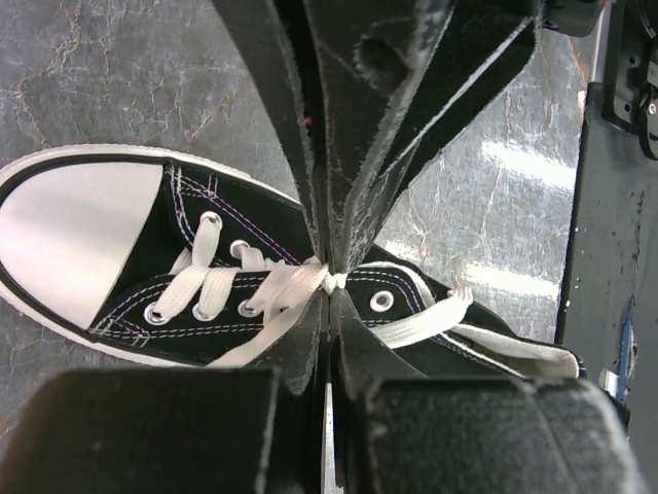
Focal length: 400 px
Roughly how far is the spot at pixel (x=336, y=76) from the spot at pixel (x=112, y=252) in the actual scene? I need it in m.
0.117 m.

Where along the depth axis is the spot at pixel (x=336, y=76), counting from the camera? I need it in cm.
6.5 cm.

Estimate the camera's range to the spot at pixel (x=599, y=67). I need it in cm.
30.9 cm.

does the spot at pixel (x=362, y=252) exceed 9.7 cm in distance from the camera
Yes.

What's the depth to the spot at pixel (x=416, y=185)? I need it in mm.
242 mm.

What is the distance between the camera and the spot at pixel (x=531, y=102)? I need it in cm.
28.0 cm.

